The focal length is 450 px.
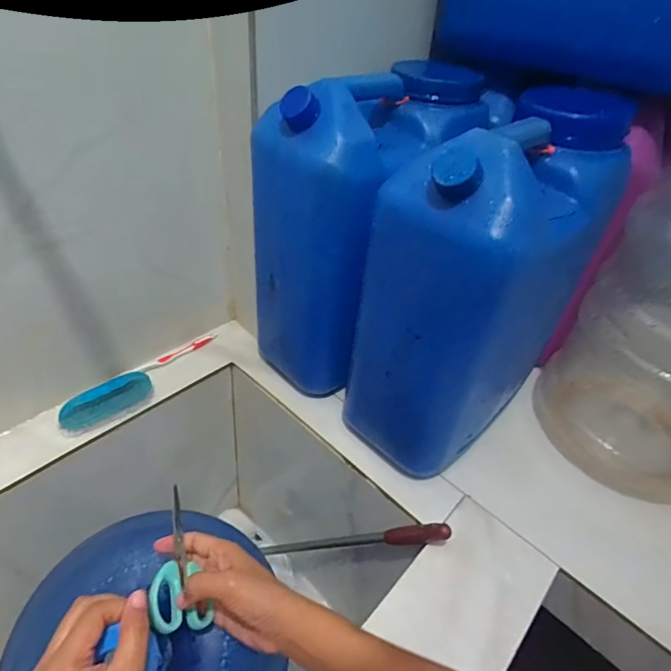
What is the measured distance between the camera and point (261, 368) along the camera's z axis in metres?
0.743

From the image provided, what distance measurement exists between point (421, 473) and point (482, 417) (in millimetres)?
107

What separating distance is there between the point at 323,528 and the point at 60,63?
2.828ft

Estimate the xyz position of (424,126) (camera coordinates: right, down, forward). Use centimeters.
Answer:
(10.8, -25.4, 54.5)

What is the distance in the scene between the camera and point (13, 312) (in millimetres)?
545

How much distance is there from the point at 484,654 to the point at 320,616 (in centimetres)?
25.6

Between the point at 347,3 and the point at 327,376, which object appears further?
the point at 347,3

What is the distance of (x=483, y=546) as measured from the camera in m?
0.550

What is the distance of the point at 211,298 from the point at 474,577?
54.2cm

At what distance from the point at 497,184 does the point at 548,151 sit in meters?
0.144

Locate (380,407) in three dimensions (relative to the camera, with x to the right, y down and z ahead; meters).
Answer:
(0.056, 0.088, 0.553)

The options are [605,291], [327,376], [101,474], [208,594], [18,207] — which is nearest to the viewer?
[208,594]

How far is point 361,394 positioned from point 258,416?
45.1cm

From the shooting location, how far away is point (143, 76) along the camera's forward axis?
514 millimetres

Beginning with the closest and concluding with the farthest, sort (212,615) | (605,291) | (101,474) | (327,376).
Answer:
(212,615)
(605,291)
(327,376)
(101,474)

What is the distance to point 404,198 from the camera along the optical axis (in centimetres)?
41.1

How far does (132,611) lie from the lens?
0.318 meters

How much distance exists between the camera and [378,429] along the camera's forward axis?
0.579m

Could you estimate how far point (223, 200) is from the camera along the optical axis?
0.664 metres

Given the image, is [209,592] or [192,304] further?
[192,304]

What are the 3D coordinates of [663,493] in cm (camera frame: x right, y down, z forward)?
(43.4, 20.9, 59.3)

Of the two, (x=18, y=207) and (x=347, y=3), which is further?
(x=347, y=3)

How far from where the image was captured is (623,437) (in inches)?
24.42
